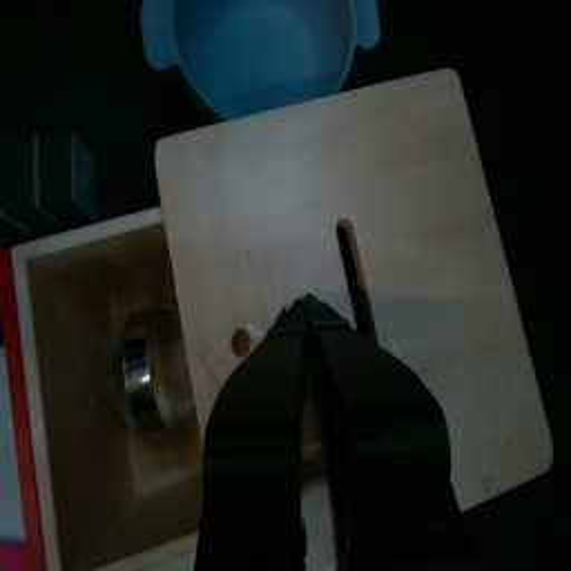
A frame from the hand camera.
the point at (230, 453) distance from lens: 0.071 m
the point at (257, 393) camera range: 0.083 m
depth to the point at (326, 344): 0.105 m
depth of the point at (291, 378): 0.089 m
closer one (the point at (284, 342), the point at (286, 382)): The point at (286, 382)
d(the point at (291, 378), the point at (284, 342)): 0.021 m
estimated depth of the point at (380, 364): 0.091 m
